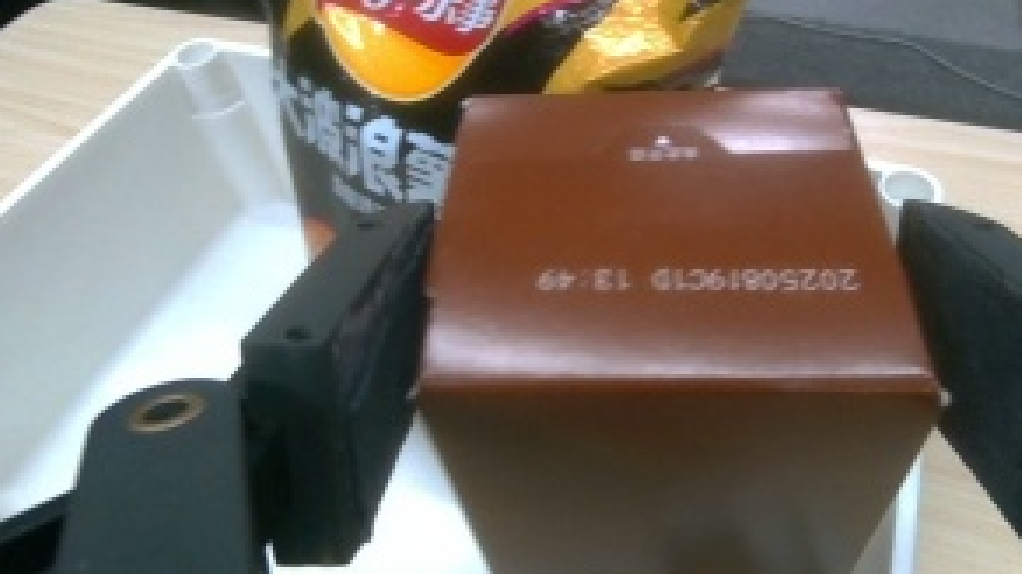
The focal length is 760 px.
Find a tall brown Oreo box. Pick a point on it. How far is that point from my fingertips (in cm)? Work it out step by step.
Where the fingertips would meet: at (657, 245), depth ≈ 11.2 cm
Tall brown Oreo box: at (677, 390), depth ≈ 7.2 cm
Ahead = object depth − fingertip depth = 7.2 − 11.2 = -4.0 cm
Right of the fingertips ≈ -0.1 cm
Down from the fingertips ≈ 1.1 cm
Distance = √(ahead² + right² + down²) = √((-4.0)² + (-0.1)² + 1.1²) = 4.1 cm
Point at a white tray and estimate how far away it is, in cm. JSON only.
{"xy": [96, 295], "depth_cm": 28.4}
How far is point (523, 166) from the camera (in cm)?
9.2
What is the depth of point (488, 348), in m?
0.076
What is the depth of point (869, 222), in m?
0.083
